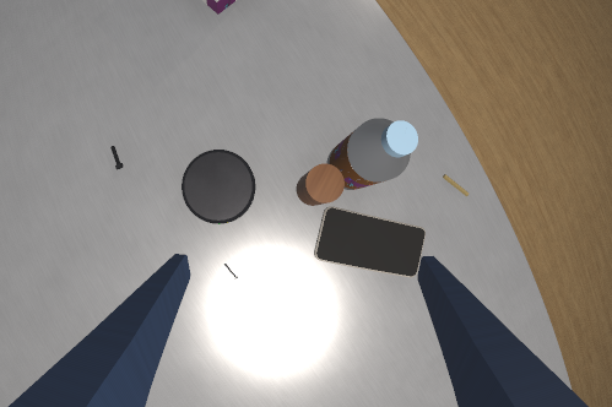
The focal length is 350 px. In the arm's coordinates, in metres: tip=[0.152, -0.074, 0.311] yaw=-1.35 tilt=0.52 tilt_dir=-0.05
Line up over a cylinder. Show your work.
Cylinder: pixel (320, 185)
Where the gripper would land: (264, 232)
Error right in the image ≈ 0.053 m
Error up in the image ≈ 0.051 m
Image right, in the arm's axes = (cos(yaw), sin(yaw)) = (cos(-1.35), sin(-1.35)) = (0.219, -0.976)
Image up, in the arm's axes = (-sin(yaw), cos(yaw)) = (0.976, 0.219)
Move = error right * image right + error up * image up = 0.053 * (0.219, -0.976) + 0.051 * (0.976, 0.219) = (0.061, -0.041) m
Target = tip + move = (0.152, -0.074) + (0.061, -0.041) = (0.213, -0.115) m
Length of the move = sqrt(0.061^2 + (-0.041)^2) = 0.073 m
Lined up already (within 0.02 m)? 0.073 >= 0.02, so no
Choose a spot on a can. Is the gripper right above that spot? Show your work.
Can: pixel (218, 186)
Where the gripper would land: (264, 232)
Error right in the image ≈ -0.053 m
Error up in the image ≈ 0.050 m
Image right, in the arm's axes = (cos(yaw), sin(yaw)) = (cos(-1.35), sin(-1.35)) = (0.219, -0.976)
Image up, in the arm's axes = (-sin(yaw), cos(yaw)) = (0.976, 0.219)
Move = error right * image right + error up * image up = -0.053 * (0.219, -0.976) + 0.050 * (0.976, 0.219) = (0.037, 0.063) m
Target = tip + move = (0.152, -0.074) + (0.037, 0.063) = (0.189, -0.011) m
Length of the move = sqrt(0.037^2 + 0.063^2) = 0.073 m
Lined up (within 0.02 m)? 0.073 >= 0.02, so no
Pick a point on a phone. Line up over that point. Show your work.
Phone: pixel (369, 243)
Where the gripper would land: (264, 232)
Error right in the image ≈ 0.130 m
Error up in the image ≈ -0.015 m
Image right, in the arm's axes = (cos(yaw), sin(yaw)) = (cos(-1.35), sin(-1.35)) = (0.219, -0.976)
Image up, in the arm's axes = (-sin(yaw), cos(yaw)) = (0.976, 0.219)
Move = error right * image right + error up * image up = 0.130 * (0.219, -0.976) + (-0.015) * (0.976, 0.219) = (0.014, -0.130) m
Target = tip + move = (0.152, -0.074) + (0.014, -0.130) = (0.166, -0.204) m
Length of the move = sqrt(0.014^2 + (-0.130)^2) = 0.131 m
Lined up already (within 0.02 m)? 0.131 >= 0.02, so no
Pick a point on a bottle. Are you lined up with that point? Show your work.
Bottle: pixel (374, 152)
Where the gripper would land: (264, 232)
Error right in the image ≈ 0.092 m
Error up in the image ≈ 0.076 m
Image right, in the arm's axes = (cos(yaw), sin(yaw)) = (cos(-1.35), sin(-1.35)) = (0.219, -0.976)
Image up, in the arm's axes = (-sin(yaw), cos(yaw)) = (0.976, 0.219)
Move = error right * image right + error up * image up = 0.092 * (0.219, -0.976) + 0.076 * (0.976, 0.219) = (0.094, -0.073) m
Target = tip + move = (0.152, -0.074) + (0.094, -0.073) = (0.246, -0.147) m
Length of the move = sqrt(0.094^2 + (-0.073)^2) = 0.119 m
Lined up (within 0.02 m)? 0.119 >= 0.02, so no
